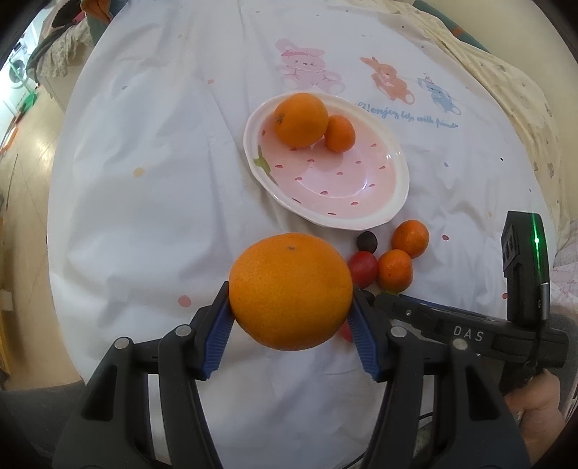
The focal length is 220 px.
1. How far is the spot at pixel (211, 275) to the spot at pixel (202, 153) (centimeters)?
12.1 centimetres
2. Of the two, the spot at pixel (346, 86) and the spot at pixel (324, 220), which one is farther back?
the spot at pixel (346, 86)
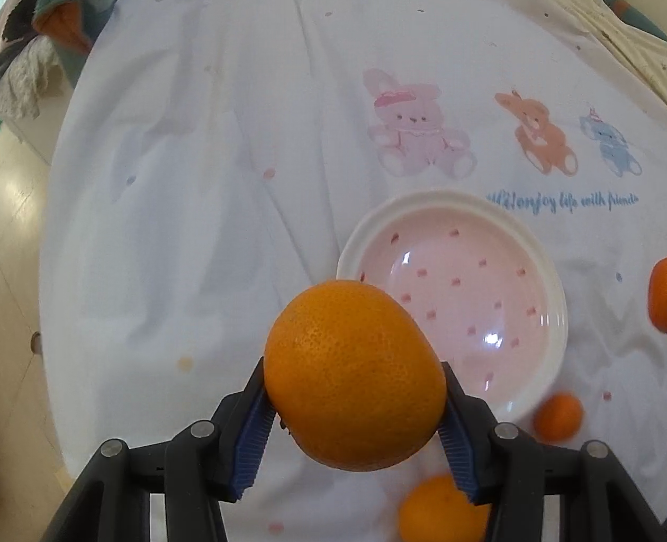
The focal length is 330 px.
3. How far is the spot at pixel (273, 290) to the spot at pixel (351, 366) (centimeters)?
15.9 centimetres
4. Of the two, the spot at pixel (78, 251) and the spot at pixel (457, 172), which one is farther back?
the spot at pixel (457, 172)
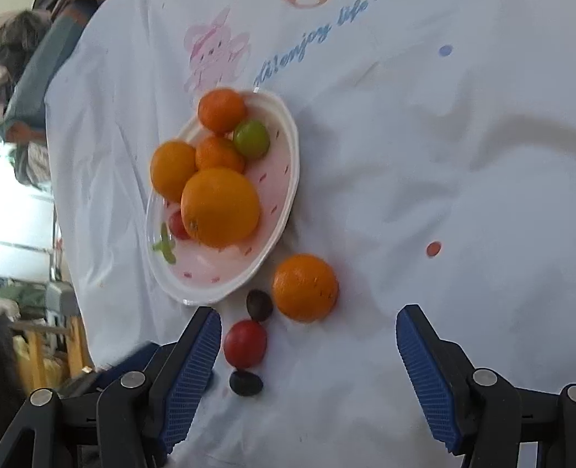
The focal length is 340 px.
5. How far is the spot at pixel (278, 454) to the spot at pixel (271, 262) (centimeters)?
14.2 centimetres
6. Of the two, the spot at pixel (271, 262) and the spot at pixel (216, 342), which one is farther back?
the spot at pixel (271, 262)
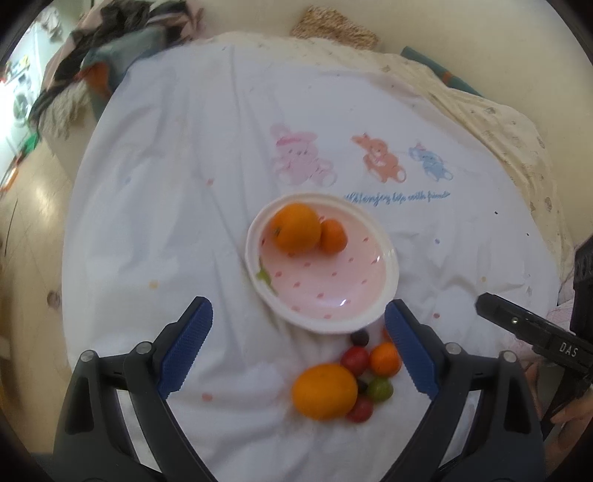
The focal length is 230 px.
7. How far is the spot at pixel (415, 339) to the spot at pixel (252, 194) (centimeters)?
28.7 centimetres
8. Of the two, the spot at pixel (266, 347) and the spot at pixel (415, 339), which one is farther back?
the spot at pixel (266, 347)
